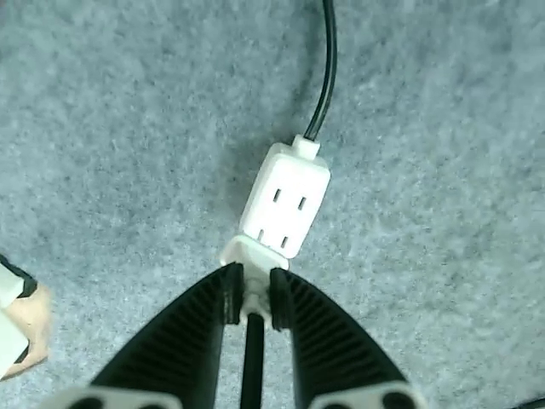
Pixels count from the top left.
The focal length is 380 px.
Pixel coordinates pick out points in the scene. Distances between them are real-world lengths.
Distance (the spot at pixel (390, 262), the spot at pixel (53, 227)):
175 millimeters
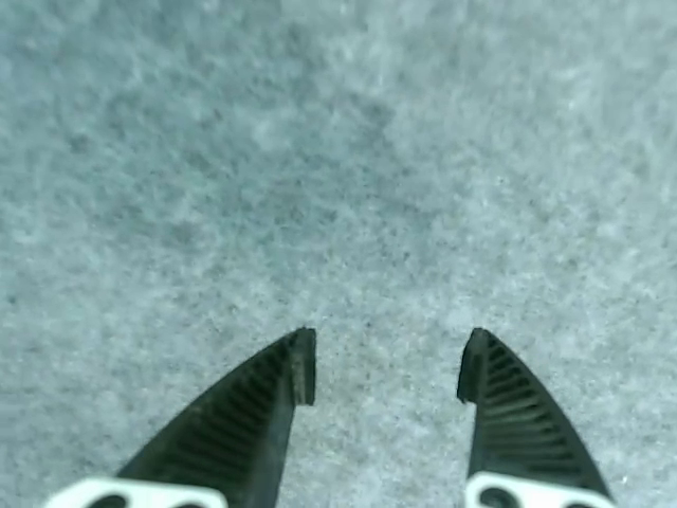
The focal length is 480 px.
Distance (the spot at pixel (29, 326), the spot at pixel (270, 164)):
87 millimeters
